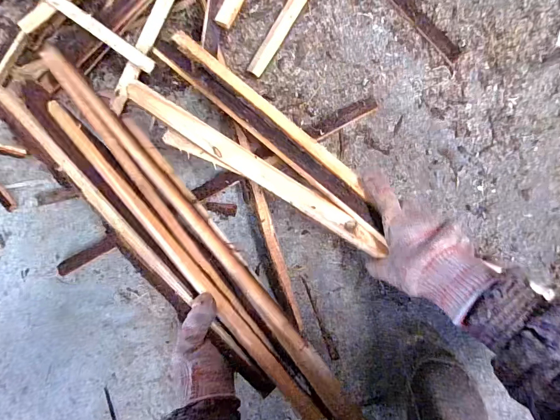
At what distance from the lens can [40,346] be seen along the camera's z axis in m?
0.524

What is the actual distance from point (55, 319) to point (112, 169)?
25.6 centimetres

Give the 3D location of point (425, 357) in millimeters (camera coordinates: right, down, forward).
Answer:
(175, 177, 404)

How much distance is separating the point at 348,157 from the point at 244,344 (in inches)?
10.36

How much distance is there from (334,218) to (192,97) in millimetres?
281

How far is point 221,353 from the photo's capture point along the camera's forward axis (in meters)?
0.400

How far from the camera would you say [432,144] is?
42.3 centimetres

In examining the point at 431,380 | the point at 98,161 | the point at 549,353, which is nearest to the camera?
the point at 549,353

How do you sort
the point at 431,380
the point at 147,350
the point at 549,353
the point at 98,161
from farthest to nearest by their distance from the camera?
the point at 147,350, the point at 98,161, the point at 431,380, the point at 549,353

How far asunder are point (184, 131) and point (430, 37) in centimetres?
32.9

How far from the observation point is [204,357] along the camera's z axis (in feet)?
1.283

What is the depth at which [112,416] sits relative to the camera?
49.3 cm

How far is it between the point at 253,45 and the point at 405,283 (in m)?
0.376

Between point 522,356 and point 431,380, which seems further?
point 431,380

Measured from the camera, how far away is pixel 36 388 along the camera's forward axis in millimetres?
523

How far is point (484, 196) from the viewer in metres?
0.408

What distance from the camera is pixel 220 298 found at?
412 millimetres

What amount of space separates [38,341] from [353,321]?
45.9 cm

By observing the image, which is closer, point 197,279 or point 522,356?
point 522,356

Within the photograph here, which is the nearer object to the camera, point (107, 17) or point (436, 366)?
point (436, 366)

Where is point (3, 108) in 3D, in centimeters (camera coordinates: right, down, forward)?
(-32.5, -12.0, 42.8)

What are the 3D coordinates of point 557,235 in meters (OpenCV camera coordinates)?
(0.326, 0.030, 0.387)

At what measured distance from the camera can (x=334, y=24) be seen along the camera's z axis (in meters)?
0.462
